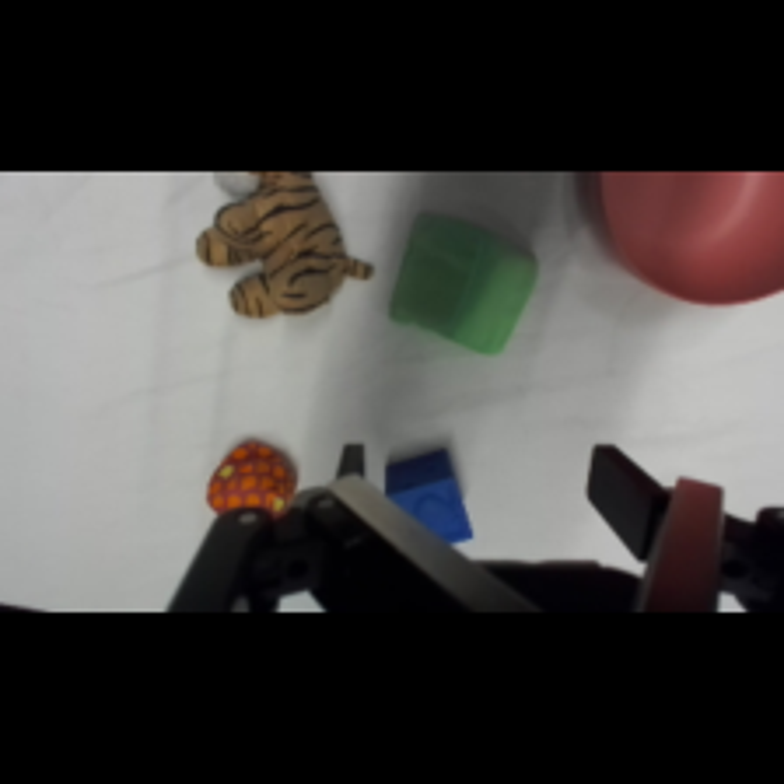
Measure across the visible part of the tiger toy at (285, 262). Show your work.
True size ≈ 7.5 cm
Endpoints: (242, 198), (314, 305)
Size in pixels = √((314 - 242)² + (305 - 198)²) = 129 px
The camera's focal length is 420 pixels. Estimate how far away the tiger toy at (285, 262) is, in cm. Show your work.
Distance from the camera = focal length × true size / size in pixels = 420 × 7.5 / 129 = 24.4 cm
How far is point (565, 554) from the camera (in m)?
0.399
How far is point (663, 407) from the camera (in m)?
0.358
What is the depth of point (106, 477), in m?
0.371
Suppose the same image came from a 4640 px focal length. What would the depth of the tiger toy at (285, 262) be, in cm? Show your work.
Distance from the camera = focal length × true size / size in pixels = 4640 × 7.5 / 129 = 269.8 cm
